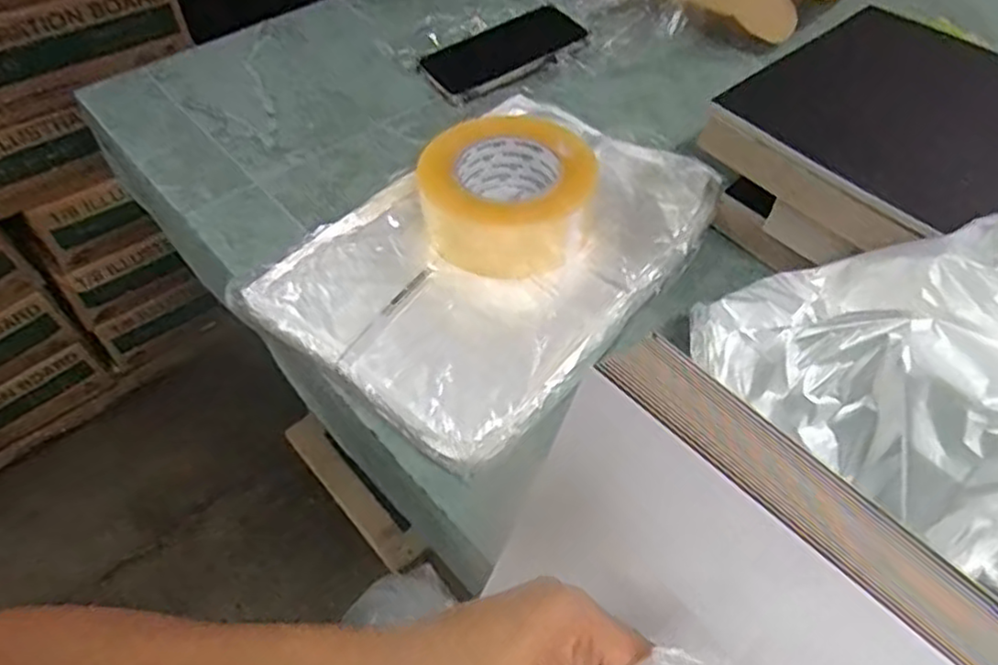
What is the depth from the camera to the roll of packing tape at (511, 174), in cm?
53.1
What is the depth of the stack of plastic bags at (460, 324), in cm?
52.9
